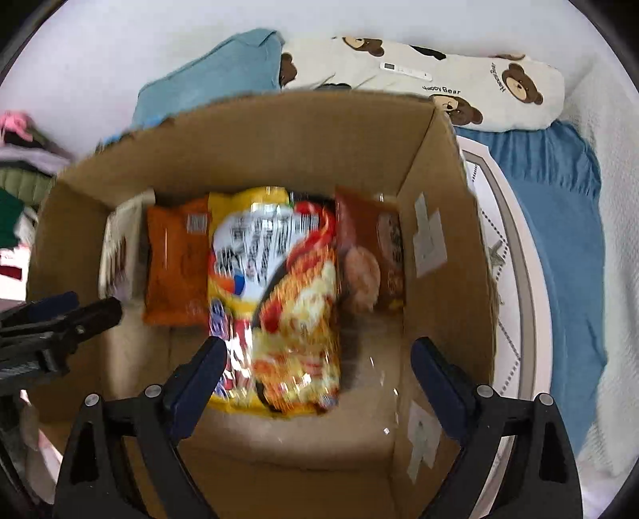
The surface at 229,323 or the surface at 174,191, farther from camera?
surface at 174,191
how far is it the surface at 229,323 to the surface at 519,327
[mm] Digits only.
235
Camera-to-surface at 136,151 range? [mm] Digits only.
125
